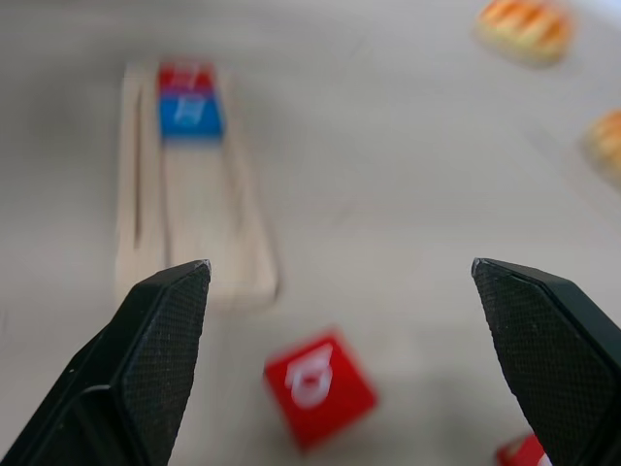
So is point x=136, y=314 further from the camera than 90 millimetres, would you say?
(a) No (b) Yes
=> (a) No
How far does point x=546, y=288 lie from the point of view of this shot?
(a) 106 millimetres (b) 74 millimetres (c) 52 millimetres
=> (b) 74 millimetres
what is distance of point x=178, y=421 to the camera
(a) 145 millimetres (b) 77 millimetres
=> (b) 77 millimetres
Let me check the distance from point x=546, y=288 to point x=136, y=314.
(a) 124 millimetres (b) 199 millimetres (c) 320 millimetres (d) 77 millimetres
=> (d) 77 millimetres
For point x=250, y=113 and point x=148, y=179, whose distance to the camera is larger?
(a) point x=148, y=179 (b) point x=250, y=113
=> (b) point x=250, y=113
